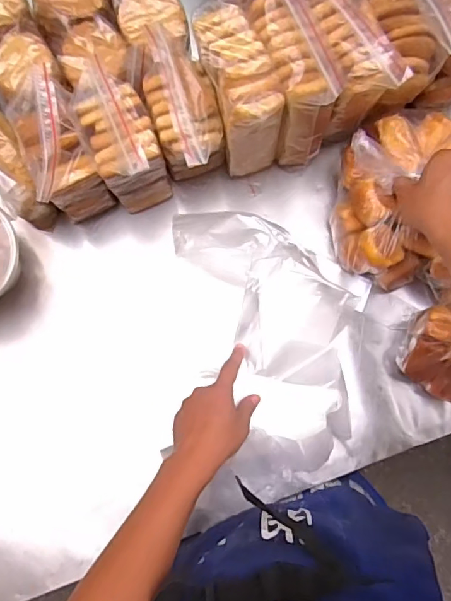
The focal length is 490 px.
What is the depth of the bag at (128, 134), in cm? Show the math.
Opposite edges: (93, 56), (154, 206)
Physical size: about 20.2 cm
Apparent size = sqrt((154 - 93)^2 + (206 - 56)^2) = 162 px
Depth = focal length * physical size / apparent size = 490 * 20.2 / 162 = 61.1 cm
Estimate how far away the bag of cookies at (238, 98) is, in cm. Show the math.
Opposite edges: (220, 0), (262, 170)
Physical size: about 21.3 cm
Apparent size = sqrt((262 - 220)^2 + (170 - 0)^2) = 175 px
Depth = focal length * physical size / apparent size = 490 * 21.3 / 175 = 59.6 cm
